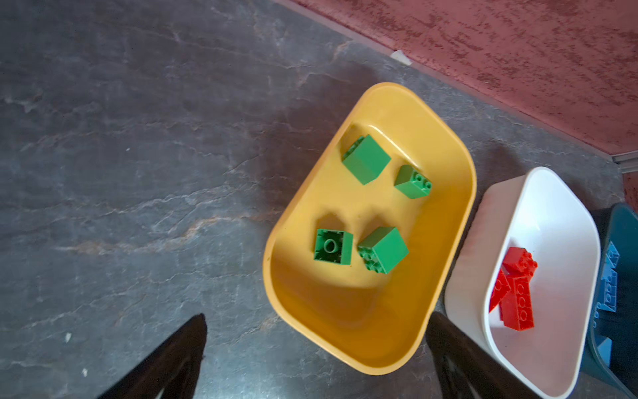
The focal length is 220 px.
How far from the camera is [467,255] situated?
29.3cm

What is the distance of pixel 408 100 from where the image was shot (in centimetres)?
24.5

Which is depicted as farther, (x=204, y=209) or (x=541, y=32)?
(x=541, y=32)

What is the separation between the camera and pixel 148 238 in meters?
0.204

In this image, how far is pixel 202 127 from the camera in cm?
23.3

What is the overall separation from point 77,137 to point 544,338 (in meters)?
0.571

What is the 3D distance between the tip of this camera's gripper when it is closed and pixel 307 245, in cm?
15.2

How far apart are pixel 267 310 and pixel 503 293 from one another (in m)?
0.308

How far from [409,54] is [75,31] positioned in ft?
1.348

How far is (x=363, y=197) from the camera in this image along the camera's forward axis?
0.277 meters

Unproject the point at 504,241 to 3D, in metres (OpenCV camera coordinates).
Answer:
(0.214, 0.046, 0.255)

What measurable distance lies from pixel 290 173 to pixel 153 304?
17.1 cm

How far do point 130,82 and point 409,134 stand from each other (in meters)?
0.304

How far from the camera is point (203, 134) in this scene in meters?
0.232

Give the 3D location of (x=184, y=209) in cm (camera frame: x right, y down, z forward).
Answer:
(-12.7, 1.0, 21.7)

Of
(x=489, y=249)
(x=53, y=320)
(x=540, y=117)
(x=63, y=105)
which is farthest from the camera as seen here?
(x=540, y=117)

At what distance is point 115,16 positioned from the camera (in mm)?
222

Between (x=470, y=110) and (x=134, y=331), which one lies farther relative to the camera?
(x=470, y=110)

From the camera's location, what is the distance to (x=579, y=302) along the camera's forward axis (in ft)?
0.967

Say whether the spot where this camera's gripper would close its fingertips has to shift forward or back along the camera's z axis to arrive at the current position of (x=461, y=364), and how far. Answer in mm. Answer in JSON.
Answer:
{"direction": "back", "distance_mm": 21}

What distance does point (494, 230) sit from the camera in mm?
279

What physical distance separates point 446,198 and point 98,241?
0.356 m

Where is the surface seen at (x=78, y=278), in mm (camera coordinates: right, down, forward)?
(-197, 62, 185)

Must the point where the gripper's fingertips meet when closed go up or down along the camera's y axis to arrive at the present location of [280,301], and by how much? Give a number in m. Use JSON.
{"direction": "down", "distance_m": 0.024}

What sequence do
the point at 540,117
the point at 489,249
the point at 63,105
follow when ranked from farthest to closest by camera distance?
the point at 540,117
the point at 489,249
the point at 63,105

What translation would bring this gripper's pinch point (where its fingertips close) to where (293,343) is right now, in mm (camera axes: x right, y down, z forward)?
(-23, 89, 136)
